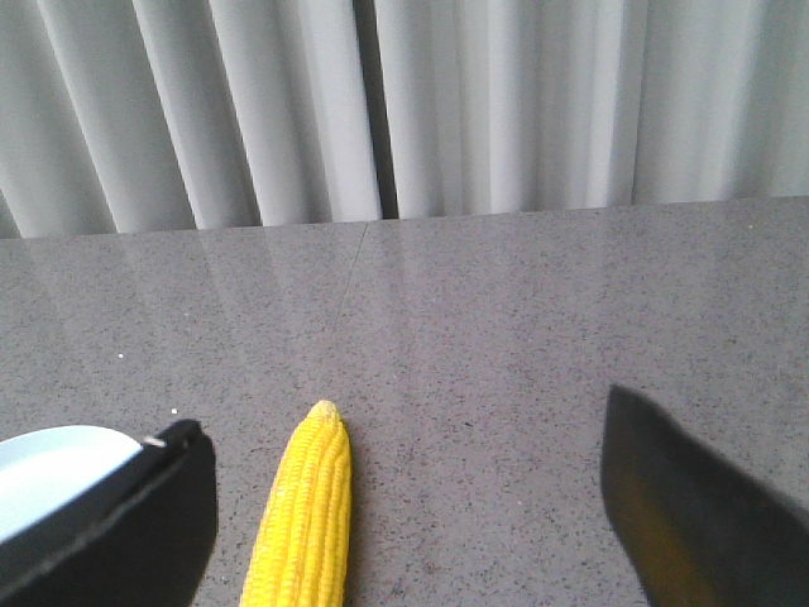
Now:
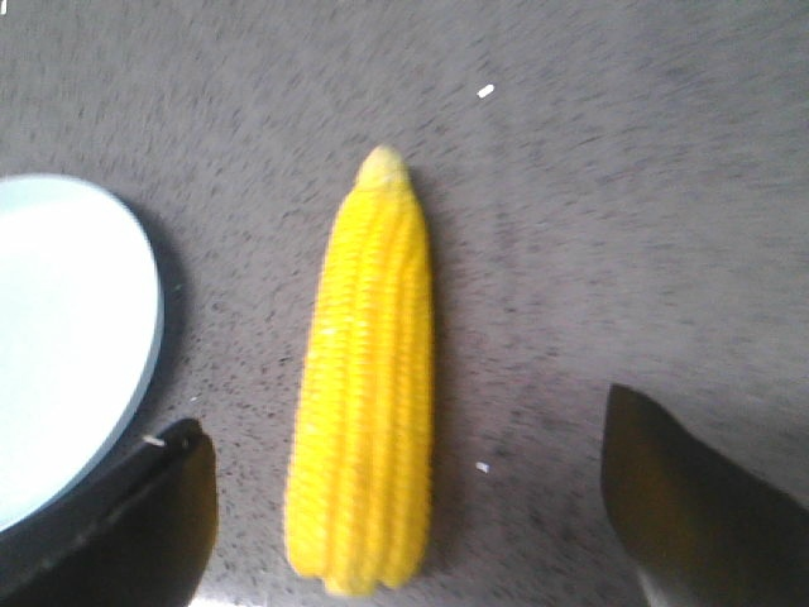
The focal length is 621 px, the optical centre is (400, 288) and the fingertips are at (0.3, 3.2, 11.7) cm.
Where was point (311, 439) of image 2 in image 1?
[264, 554]
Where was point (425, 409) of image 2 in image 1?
[342, 543]
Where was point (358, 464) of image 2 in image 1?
[296, 563]
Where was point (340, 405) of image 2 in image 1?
[286, 530]
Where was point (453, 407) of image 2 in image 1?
[363, 565]
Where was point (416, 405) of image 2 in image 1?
[337, 538]
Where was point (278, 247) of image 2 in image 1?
[244, 471]
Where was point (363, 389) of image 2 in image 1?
[302, 521]
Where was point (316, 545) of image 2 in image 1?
out of view
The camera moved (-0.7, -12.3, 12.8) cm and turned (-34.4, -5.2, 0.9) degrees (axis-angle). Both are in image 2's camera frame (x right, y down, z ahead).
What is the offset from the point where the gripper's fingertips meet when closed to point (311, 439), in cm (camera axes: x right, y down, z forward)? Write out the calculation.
Match in image 1: (264, 554)
Lens distortion: small
Corrected for the turn = (264, 554) rotated by (34.4, 5.2, -0.9) degrees = (331, 165)
Parallax in y = 165 - 439 = -274 px
Pixels from centre = 165 - 288 = -123 px
Depth = (focal length · move down - pixels from centre · move ahead) / parallax = (621 · (-12.3) - (-123) · 12.8) / (-274) = (-7638.3 - (-1574.4)) / (-274) = -6063.9 / (-274) = 22.1 cm
Right of the camera = (x - centre x) · depth / focal length = (311 - 400) · 22.1 / 621 = -3.2 cm
Down from the camera = (y - centre y) · depth / focal length = (439 - 288) · 22.1 / 621 = 5.4 cm
From the fingertips = (right, down, depth) - fingertips = (-3.2, 5.4, 22.1) - (0.3, 3.2, 11.7) = (-3.5, 2.2, 10.4) cm
If I closed now, would that point be between the fingertips? no
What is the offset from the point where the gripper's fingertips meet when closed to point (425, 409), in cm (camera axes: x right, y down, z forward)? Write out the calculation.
Match in image 1: (342, 543)
Lens distortion: small
Corrected for the turn = (342, 543) rotated by (34.4, 5.2, -0.9) degrees = (403, 155)
Parallax in y = 155 - 409 = -254 px
Pixels from centre = 155 - 288 = -133 px
Depth = (focal length · move down - pixels from centre · move ahead) / parallax = (621 · (-12.3) - (-133) · 12.8) / (-254) = (-7638.3 - (-1702.4)) / (-254) = -5935.9 / (-254) = 23.4 cm
Right of the camera = (x - centre x) · depth / focal length = (425 - 400) · 23.4 / 621 = 0.9 cm
Down from the camera = (y - centre y) · depth / focal length = (409 - 288) · 23.4 / 621 = 4.6 cm
From the fingertips = (right, down, depth) - fingertips = (0.9, 4.6, 23.4) - (0.3, 3.2, 11.7) = (0.6, 1.4, 11.7) cm
If I closed now, would that point be between the fingertips? no
